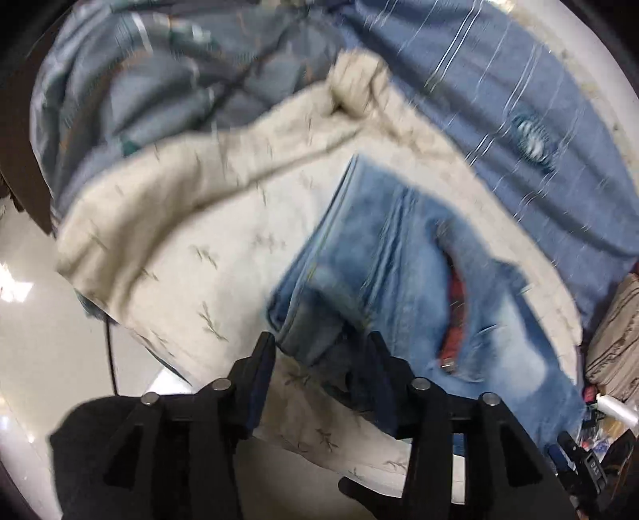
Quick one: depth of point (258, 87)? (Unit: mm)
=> 214 millimetres, roughly.
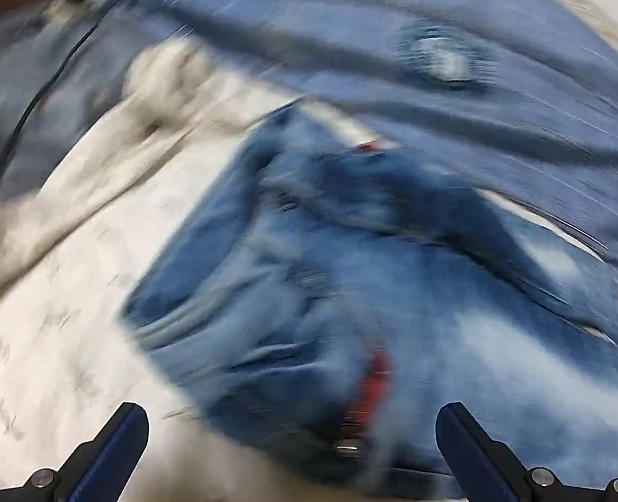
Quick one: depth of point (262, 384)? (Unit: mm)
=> 148 millimetres, roughly.
